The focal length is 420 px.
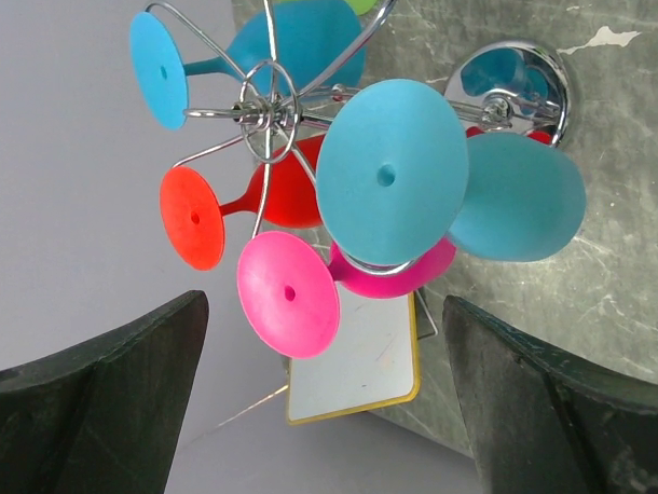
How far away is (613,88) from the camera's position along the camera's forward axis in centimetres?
38.4

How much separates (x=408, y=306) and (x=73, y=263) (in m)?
0.48

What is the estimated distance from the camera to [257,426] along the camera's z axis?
0.77 meters

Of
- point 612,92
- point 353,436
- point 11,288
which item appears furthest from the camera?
point 353,436

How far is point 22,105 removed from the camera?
0.55 metres

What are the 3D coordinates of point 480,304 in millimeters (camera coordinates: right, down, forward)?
(189, 72, 527)

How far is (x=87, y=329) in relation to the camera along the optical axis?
62.4 centimetres

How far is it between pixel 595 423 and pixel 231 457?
0.73 m

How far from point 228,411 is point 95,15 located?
69.4 centimetres

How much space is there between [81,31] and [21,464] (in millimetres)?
696

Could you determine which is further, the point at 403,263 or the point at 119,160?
the point at 119,160

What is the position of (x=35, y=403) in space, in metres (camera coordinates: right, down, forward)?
(-0.046, 0.024, 0.065)

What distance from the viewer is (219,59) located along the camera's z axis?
0.31m

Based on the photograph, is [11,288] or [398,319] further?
[11,288]

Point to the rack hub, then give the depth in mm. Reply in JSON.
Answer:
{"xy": [268, 101], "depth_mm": 234}

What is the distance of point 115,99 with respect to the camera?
62.9cm

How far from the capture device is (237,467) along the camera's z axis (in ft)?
2.19

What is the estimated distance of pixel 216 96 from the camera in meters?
0.74
